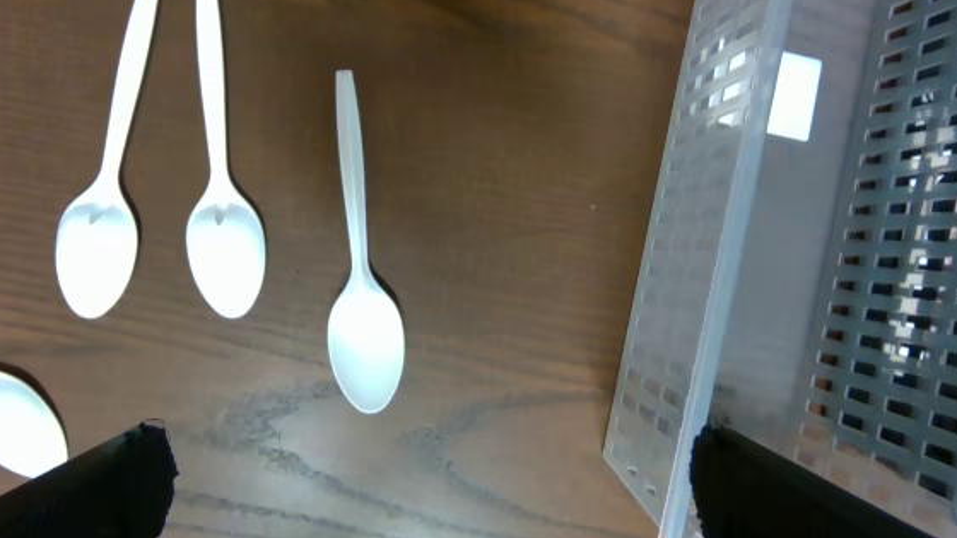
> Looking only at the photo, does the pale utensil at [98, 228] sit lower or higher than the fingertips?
In the photo, the pale utensil at [98, 228] appears higher than the fingertips.
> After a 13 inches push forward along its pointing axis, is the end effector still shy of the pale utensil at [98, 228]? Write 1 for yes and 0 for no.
0
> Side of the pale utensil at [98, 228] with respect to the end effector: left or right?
Left for the pale utensil at [98, 228].
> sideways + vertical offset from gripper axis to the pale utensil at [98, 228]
It's 6.2 inches to the left and 1.2 inches down.
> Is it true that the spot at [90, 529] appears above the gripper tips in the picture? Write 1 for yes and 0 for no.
0.
